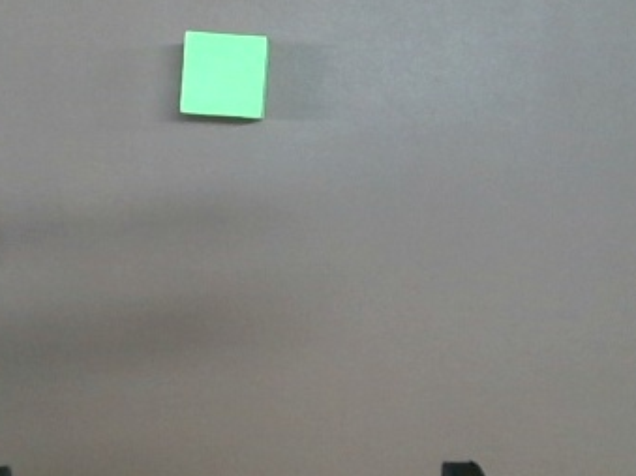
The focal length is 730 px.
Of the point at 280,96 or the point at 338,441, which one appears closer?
the point at 280,96

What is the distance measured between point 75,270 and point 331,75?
270 millimetres

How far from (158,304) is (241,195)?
4.62 inches

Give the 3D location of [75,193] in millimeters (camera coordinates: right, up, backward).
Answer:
(-203, 37, -598)

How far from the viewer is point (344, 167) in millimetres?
607

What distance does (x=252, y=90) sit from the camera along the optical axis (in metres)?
0.534

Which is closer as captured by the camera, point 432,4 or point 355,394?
point 432,4

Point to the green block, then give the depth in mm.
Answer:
(222,75), 531 mm

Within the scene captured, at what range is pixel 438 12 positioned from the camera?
59.1 centimetres

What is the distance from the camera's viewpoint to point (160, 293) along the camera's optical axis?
2.019 ft

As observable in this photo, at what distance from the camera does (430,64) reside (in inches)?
23.54

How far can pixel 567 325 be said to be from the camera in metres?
0.641

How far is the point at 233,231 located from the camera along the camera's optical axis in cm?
61.1

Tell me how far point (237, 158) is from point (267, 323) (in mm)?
143

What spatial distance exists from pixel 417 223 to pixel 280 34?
0.638 feet

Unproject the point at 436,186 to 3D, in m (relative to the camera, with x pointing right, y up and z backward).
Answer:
(0.098, 0.044, -0.615)

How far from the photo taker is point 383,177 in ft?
2.004

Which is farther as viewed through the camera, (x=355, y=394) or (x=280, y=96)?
(x=355, y=394)
